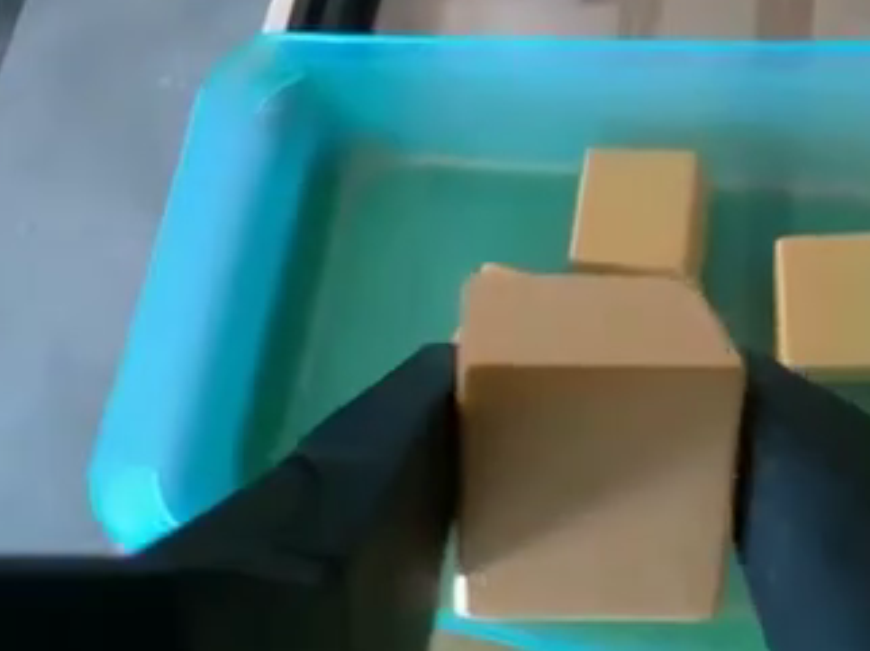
Measured sideways from the fingers, the position of the teal bin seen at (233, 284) is 8.7 centimetres left.
Looking down the gripper's axis, the fingertips are behind the teal bin by 11.9 centimetres.
From the lens, the orange block is about 9.1 centimetres away.
Measured sideways from the fingers, the position of the orange block is 0.2 centimetres left.
